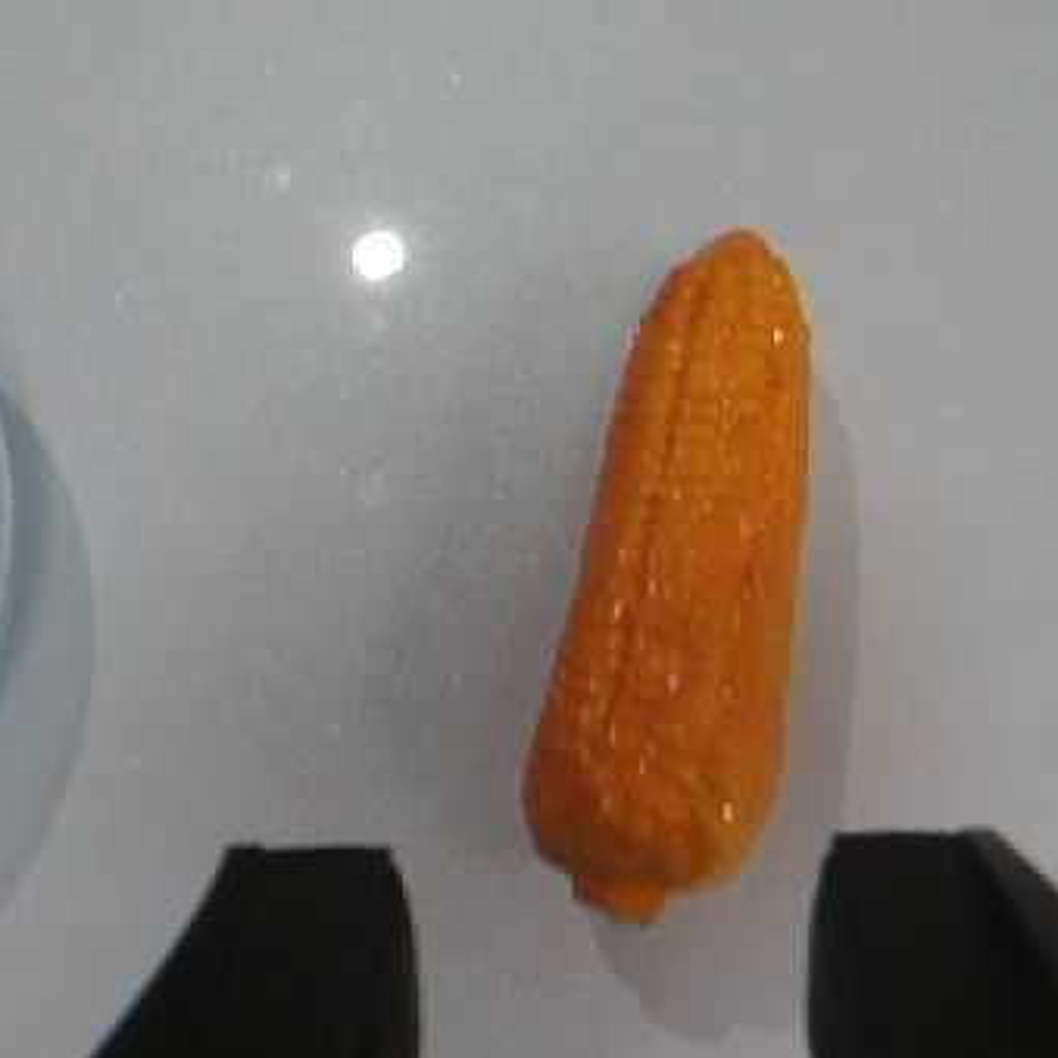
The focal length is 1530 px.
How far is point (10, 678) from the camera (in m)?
0.325
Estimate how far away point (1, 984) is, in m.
0.307
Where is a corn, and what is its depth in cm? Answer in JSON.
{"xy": [656, 759], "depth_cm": 26.5}
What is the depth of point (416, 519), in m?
0.327
